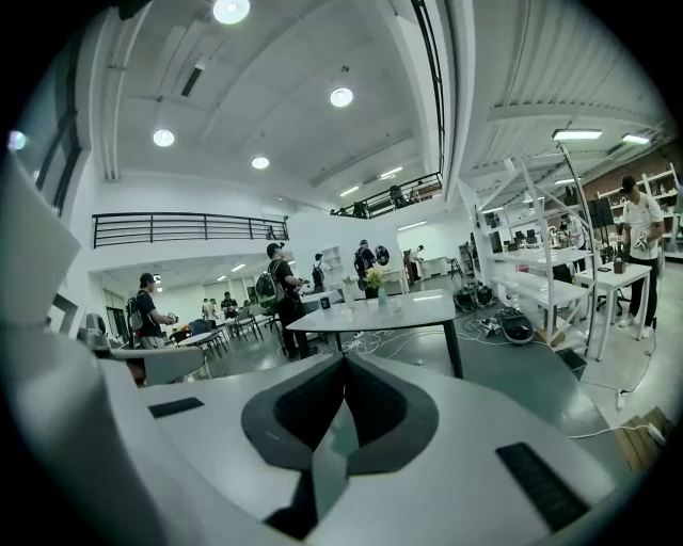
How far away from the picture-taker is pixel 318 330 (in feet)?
3.175

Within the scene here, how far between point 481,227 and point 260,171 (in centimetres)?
682.8

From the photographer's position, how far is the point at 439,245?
5.219m

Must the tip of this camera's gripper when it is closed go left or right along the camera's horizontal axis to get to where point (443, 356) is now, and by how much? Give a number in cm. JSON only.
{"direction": "right", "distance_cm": 101.8}

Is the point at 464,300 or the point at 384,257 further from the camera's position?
the point at 384,257

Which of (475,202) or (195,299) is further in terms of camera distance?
(195,299)

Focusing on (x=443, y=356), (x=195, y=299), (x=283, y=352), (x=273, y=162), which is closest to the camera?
(x=443, y=356)

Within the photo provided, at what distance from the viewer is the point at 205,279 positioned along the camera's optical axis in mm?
4005

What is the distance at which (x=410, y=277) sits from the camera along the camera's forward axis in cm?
513.4

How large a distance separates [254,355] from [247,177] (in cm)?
553.7

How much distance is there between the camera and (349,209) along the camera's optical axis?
6498mm

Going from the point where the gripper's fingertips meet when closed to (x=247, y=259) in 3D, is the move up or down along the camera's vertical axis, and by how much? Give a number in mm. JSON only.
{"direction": "up", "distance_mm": 597}

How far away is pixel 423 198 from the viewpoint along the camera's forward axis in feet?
16.593

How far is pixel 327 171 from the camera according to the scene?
20.550 ft

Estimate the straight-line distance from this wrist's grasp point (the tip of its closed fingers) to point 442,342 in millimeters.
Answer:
2077

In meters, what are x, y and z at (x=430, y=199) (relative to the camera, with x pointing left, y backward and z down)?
(-2.924, -4.877, -2.624)

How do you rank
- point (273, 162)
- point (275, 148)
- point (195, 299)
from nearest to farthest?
1. point (195, 299)
2. point (275, 148)
3. point (273, 162)

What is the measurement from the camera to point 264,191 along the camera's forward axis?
5.098m

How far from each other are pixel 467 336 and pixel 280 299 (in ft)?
7.749

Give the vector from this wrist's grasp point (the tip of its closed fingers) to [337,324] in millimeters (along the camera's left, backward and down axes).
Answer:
(42, -871, 251)

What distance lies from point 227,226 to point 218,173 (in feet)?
5.852

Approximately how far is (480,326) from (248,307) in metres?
4.381

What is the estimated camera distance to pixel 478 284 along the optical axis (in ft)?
9.058

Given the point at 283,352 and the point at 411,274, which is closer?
the point at 283,352

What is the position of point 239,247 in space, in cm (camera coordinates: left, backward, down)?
(322.7, -435.5, -85.6)

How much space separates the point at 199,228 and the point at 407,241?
6680 millimetres

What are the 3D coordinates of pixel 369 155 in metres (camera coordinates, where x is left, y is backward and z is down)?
(-0.959, -5.497, -4.816)
